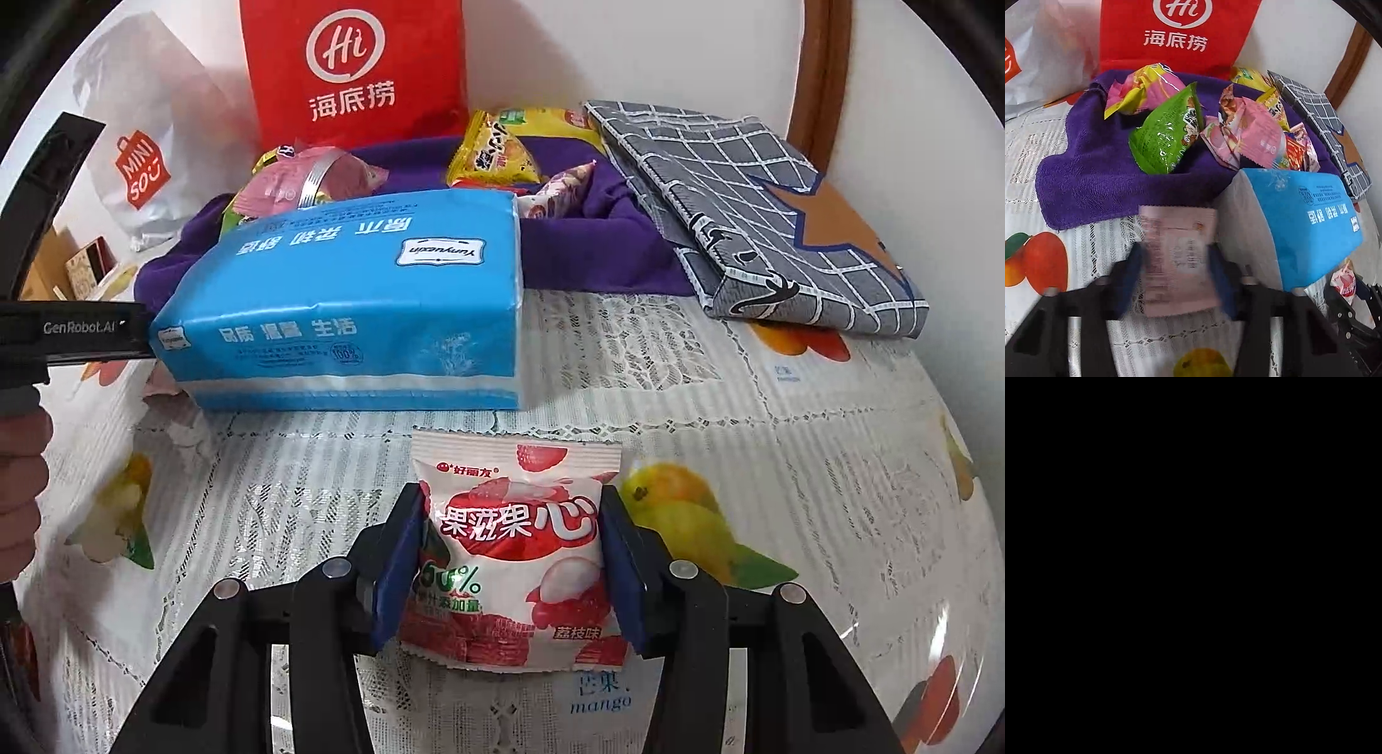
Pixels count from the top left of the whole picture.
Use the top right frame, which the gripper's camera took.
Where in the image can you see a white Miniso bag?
[1010,61]

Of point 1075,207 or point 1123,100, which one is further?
point 1123,100

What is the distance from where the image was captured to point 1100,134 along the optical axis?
0.14 meters

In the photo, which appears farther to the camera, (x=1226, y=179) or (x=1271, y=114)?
(x=1271, y=114)

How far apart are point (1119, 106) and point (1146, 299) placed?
0.16 meters

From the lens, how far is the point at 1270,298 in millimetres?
63

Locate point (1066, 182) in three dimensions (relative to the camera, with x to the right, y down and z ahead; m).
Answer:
(-0.080, -0.005, 0.092)

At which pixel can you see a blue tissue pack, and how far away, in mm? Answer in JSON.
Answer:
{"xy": [1302, 223], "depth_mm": 96}

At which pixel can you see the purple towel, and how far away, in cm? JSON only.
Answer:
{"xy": [1091, 174], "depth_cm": 10.0}

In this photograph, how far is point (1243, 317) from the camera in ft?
0.20

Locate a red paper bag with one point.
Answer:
[1176,32]

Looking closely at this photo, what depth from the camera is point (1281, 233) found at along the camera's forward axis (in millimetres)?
89

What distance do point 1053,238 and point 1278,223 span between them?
156mm

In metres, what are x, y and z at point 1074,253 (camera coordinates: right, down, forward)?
(-0.085, 0.046, 0.102)

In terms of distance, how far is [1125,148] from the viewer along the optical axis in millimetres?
160

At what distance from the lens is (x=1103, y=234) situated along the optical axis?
0.12 m

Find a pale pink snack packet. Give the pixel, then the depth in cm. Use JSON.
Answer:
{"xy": [1178, 258], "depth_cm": 10.7}

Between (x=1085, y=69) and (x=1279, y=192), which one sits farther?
(x=1085, y=69)

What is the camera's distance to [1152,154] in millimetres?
134

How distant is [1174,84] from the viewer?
0.15m

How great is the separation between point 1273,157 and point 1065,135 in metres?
0.21

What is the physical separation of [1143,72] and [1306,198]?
0.594 ft
